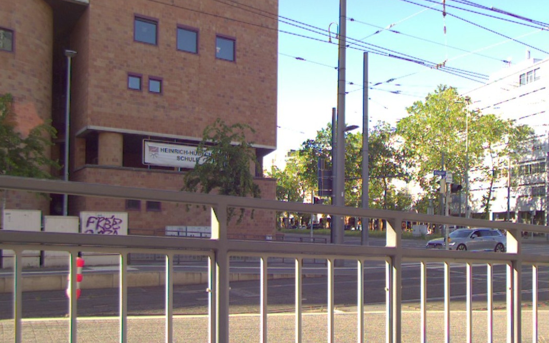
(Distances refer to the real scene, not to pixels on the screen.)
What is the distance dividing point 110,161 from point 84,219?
16642 mm

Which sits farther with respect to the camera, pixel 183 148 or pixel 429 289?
pixel 183 148

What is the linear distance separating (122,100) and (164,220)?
697cm

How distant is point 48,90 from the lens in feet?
98.8

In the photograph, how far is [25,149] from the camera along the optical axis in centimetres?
2240

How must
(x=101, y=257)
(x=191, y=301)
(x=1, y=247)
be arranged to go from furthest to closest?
(x=101, y=257) > (x=1, y=247) > (x=191, y=301)

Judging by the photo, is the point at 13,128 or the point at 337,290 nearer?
the point at 337,290

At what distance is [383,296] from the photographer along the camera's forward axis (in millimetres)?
9449

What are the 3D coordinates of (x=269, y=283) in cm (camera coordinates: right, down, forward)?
(-11, 244, 1146)

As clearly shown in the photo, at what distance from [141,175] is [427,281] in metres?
21.4

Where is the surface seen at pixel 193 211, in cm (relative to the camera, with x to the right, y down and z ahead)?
(-493, 241, 3156)

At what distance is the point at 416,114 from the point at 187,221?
49.8 meters

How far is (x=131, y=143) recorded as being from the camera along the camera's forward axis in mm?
35092

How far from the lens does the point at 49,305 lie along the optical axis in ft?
26.6

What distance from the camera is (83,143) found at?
35490mm

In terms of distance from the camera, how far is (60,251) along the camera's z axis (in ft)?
42.7

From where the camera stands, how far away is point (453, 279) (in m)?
12.2

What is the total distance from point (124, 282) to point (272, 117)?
2495 centimetres

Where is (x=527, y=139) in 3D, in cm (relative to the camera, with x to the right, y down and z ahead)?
(3151, -385, 6293)

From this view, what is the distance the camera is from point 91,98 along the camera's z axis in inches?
1137

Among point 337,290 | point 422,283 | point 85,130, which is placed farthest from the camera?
point 85,130

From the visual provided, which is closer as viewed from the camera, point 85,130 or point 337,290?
point 337,290

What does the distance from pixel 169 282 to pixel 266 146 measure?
2442 centimetres
